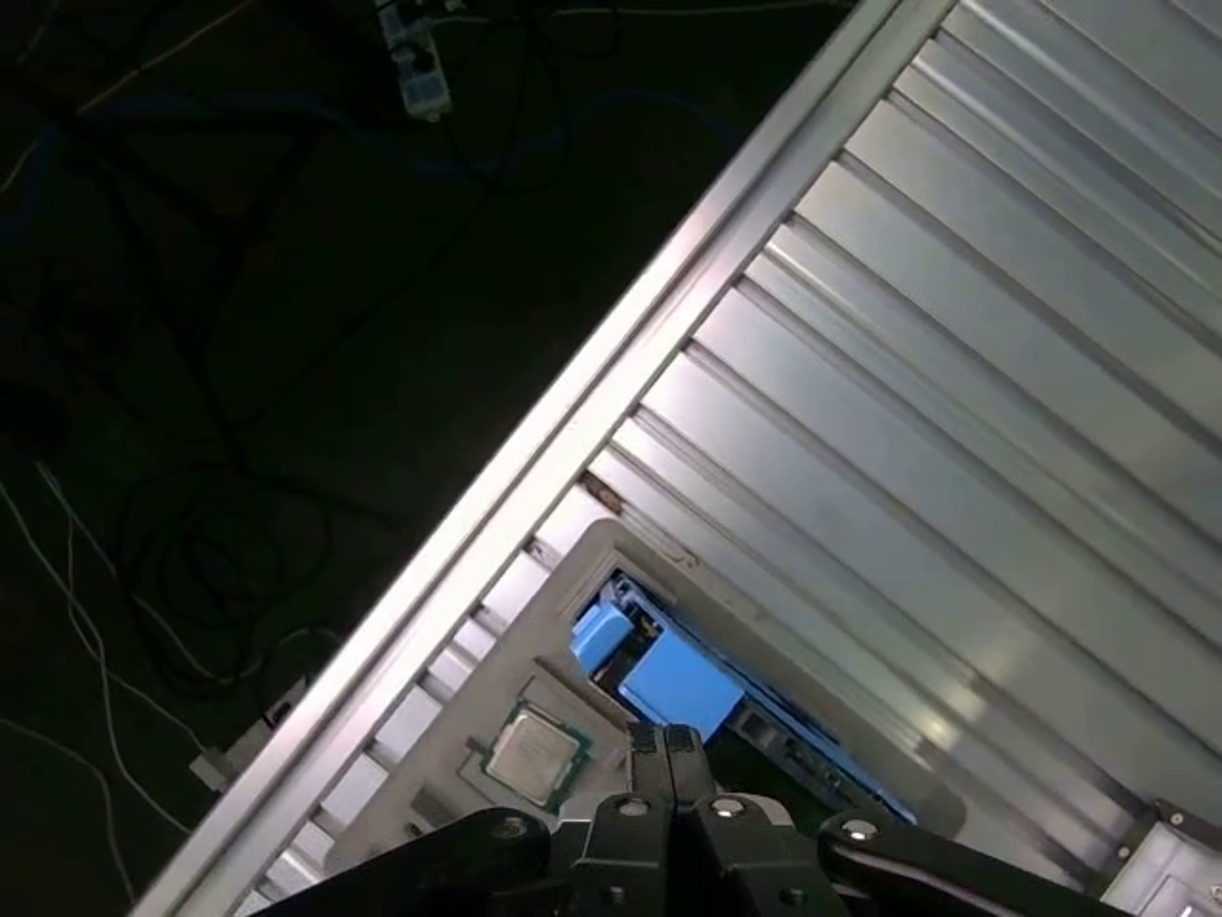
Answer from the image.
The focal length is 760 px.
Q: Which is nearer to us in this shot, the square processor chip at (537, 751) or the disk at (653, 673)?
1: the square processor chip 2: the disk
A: 2
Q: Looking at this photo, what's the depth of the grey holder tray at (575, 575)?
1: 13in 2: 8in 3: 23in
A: 1
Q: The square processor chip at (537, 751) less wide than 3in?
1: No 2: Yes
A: 2
